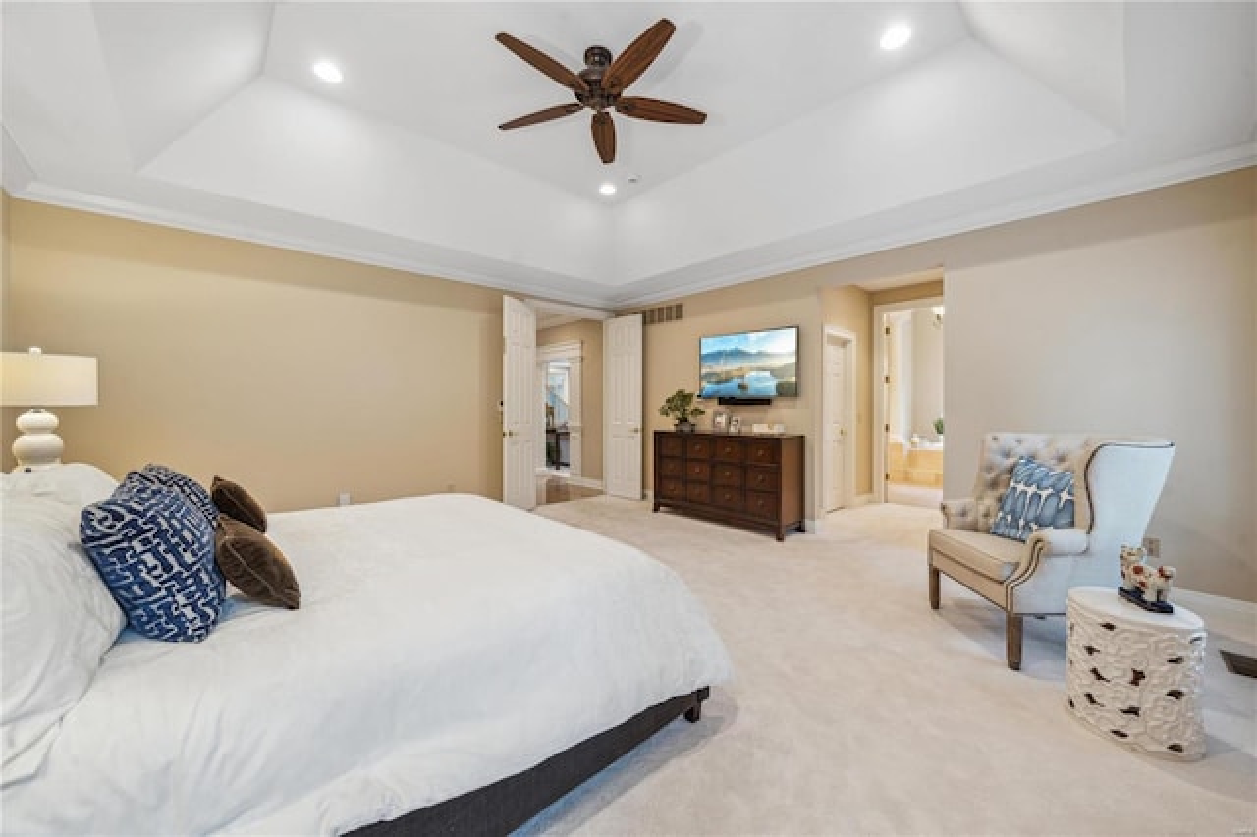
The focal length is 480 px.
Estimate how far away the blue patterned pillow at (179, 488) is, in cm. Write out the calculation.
Endpoints: (127, 474), (217, 515)
Real span ≈ 36.6 cm
Span in pixels = √((217 - 127)² + (515 - 474)²) = 99 px
Depth = focal length × real span / span in pixels = 480 × 36.6 / 99 = 177.5 cm
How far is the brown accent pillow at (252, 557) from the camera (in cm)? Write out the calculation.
Endpoints: (217, 524), (299, 606)
Real span ≈ 32.1 cm
Span in pixels = √((299 - 217)² + (606 - 524)²) = 116 px
Depth = focal length × real span / span in pixels = 480 × 32.1 / 116 = 132.8 cm
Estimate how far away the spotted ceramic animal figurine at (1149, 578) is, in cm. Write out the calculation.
Endpoints: (1144, 547), (1144, 609)
Real span ≈ 23.3 cm
Span in pixels = 609 - 547 = 62 px
Depth = focal length × real span / span in pixels = 480 × 23.3 / 62 = 180.4 cm
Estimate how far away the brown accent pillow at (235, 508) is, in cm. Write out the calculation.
Endpoints: (210, 491), (267, 517)
Real span ≈ 24.8 cm
Span in pixels = √((267 - 210)² + (517 - 491)²) = 63 px
Depth = focal length × real span / span in pixels = 480 × 24.8 / 63 = 189.0 cm
